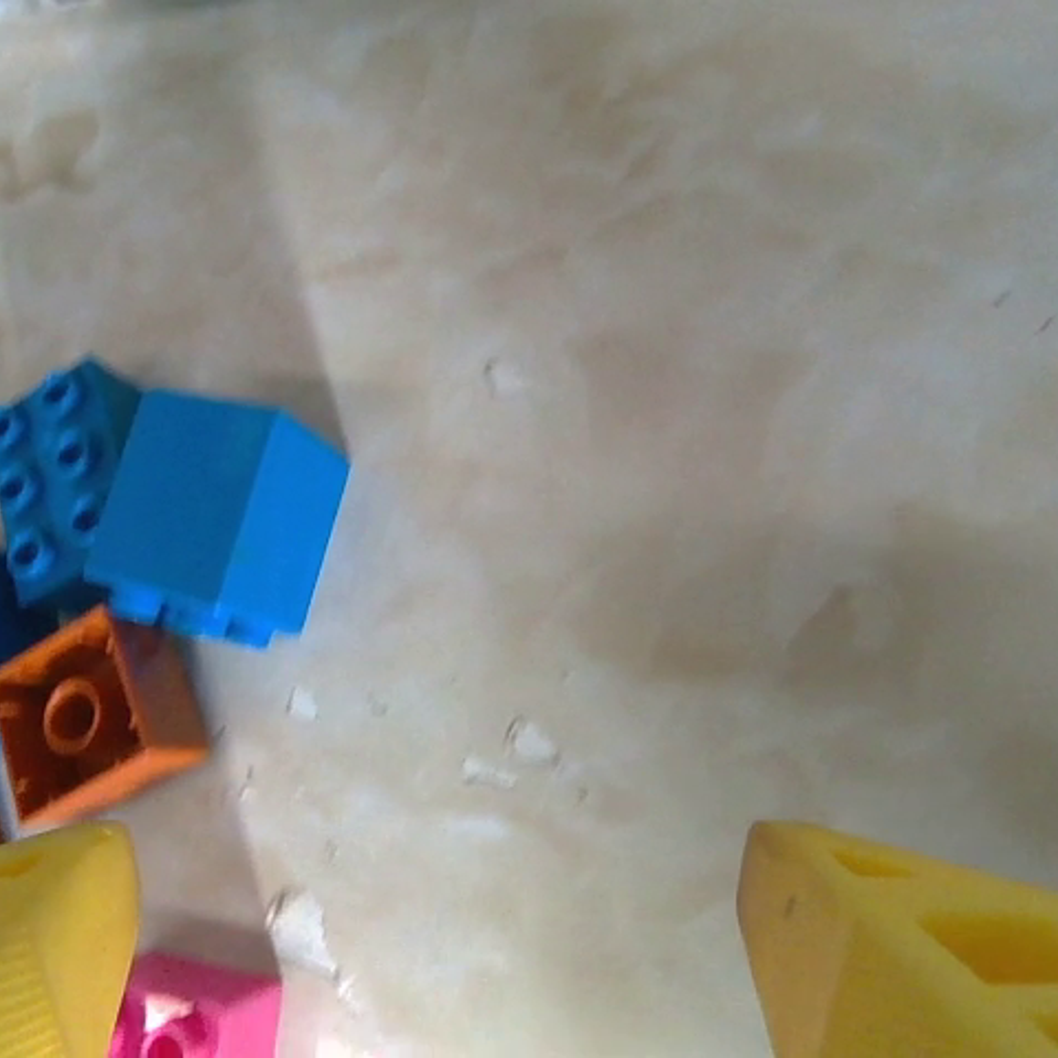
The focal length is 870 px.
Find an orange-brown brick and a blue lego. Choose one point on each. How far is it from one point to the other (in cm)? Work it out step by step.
Orange-brown brick: pixel (93, 704), depth ≈ 17.2 cm
Blue lego: pixel (225, 490), depth ≈ 15.5 cm
Difference across the image ≈ 5.2 cm
Depth difference = 17.2 - 15.5 = 1.7 cm
Total distance = sqrt(difference across the image^2 + depth difference^2) = sqrt(5.2^2 + 1.7^2) = 5.5 cm
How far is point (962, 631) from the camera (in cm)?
14.0
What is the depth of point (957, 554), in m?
0.143
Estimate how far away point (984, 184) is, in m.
0.156
